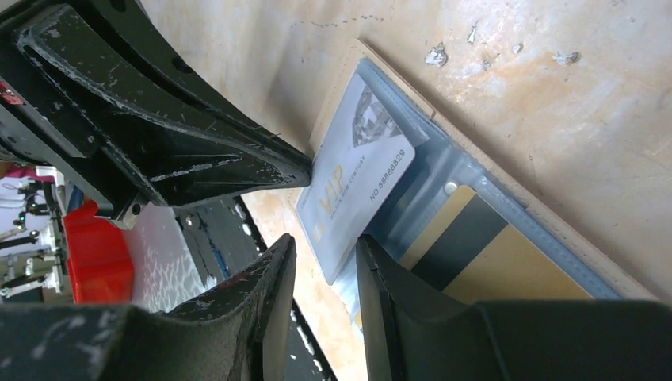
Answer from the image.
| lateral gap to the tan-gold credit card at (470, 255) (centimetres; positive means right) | +4.9 |
